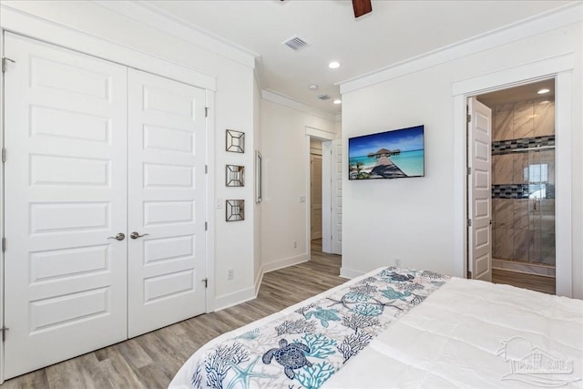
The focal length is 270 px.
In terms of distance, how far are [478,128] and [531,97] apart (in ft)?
7.44

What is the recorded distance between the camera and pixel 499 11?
2480mm

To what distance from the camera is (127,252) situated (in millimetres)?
2383

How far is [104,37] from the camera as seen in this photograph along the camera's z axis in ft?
7.34

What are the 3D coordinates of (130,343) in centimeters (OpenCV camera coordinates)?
(-137, 127, 231)

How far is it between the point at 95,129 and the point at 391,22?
2.85m

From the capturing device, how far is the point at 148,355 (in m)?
2.15

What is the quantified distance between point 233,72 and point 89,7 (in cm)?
135

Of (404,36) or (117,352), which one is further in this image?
(404,36)

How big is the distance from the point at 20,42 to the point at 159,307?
234 centimetres

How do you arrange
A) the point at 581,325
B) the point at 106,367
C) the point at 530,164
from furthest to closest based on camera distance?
1. the point at 530,164
2. the point at 106,367
3. the point at 581,325

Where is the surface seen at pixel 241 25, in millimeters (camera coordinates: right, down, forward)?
(-493, -1683, 2693)

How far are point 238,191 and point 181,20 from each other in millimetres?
1788

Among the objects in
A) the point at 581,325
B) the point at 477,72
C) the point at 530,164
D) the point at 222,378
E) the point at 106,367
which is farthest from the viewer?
the point at 530,164

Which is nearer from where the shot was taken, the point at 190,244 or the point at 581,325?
the point at 581,325

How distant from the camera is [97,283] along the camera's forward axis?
7.31 feet

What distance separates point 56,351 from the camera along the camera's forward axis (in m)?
2.04

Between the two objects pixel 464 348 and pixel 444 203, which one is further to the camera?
pixel 444 203

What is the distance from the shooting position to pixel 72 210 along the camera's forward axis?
6.92 ft

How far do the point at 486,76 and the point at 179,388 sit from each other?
12.2ft

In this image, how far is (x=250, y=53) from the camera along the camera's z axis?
3.21m

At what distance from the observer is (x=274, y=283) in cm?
390

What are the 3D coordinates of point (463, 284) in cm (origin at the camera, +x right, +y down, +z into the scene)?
(118, 62, 186)
